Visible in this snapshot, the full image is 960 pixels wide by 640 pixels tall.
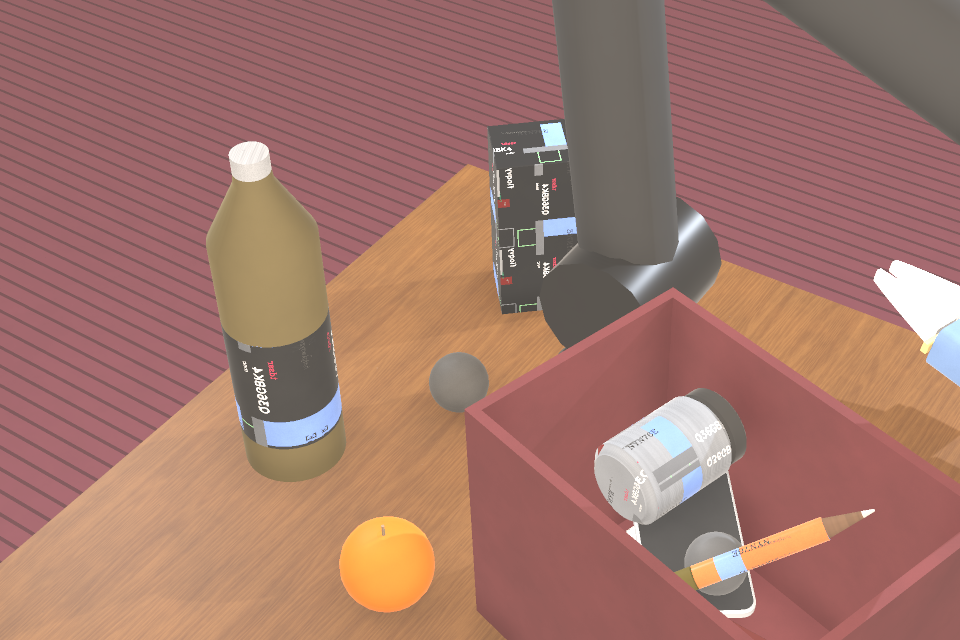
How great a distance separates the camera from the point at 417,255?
62.06 inches

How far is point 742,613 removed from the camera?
1.066m

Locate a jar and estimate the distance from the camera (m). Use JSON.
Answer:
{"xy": [669, 455], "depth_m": 1.087}

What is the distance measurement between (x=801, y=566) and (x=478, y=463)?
273 mm

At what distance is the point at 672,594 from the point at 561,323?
372 mm

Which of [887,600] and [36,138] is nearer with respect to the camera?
[887,600]

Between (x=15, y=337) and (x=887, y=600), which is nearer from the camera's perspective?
(x=887, y=600)

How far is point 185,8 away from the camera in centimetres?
365.2

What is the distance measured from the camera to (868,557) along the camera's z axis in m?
1.122

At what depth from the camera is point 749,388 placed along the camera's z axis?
1.147 meters

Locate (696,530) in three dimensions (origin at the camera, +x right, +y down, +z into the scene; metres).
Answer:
(0.153, 0.149, 1.115)

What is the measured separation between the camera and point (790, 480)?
3.795ft

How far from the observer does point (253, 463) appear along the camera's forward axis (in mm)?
1355

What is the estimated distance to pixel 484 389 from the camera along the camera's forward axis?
4.534 ft

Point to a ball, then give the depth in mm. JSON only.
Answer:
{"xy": [458, 381], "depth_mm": 1368}

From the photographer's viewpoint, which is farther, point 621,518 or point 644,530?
point 621,518

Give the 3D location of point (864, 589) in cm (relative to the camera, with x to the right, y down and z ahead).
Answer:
(27.9, 19.6, 114.3)

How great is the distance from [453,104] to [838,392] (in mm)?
2004

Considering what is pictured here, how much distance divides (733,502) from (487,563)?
189 millimetres
